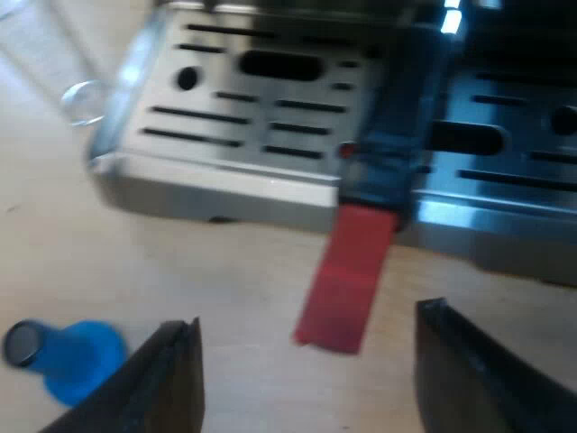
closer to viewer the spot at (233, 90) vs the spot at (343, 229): spot at (343, 229)
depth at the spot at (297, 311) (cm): 34
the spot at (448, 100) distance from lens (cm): 31
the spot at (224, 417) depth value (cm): 32
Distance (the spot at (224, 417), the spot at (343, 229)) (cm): 18
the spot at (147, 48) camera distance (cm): 36
